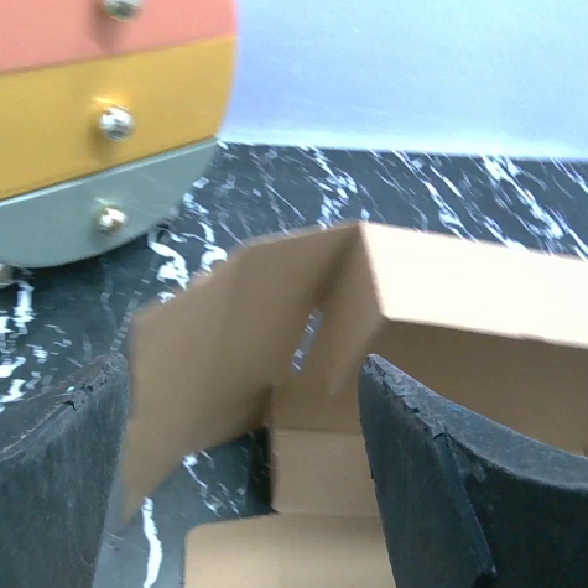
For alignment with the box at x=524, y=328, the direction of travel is right.
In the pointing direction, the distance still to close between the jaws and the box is 52 mm.
